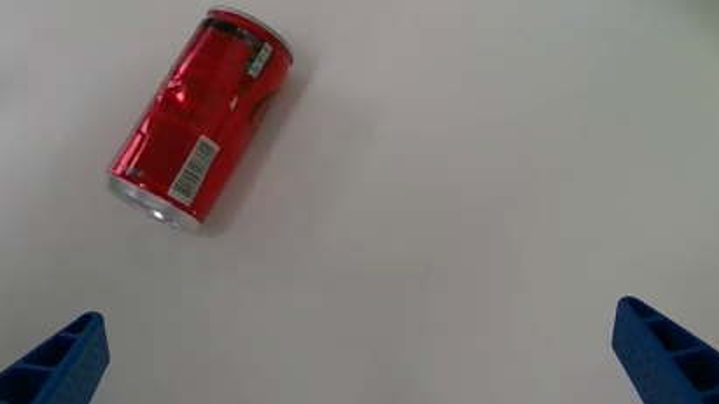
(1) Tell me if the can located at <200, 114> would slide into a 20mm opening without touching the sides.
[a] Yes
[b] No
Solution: b
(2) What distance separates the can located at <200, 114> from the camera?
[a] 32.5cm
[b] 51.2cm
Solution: a
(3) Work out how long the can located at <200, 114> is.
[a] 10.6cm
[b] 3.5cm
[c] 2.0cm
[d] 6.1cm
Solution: a
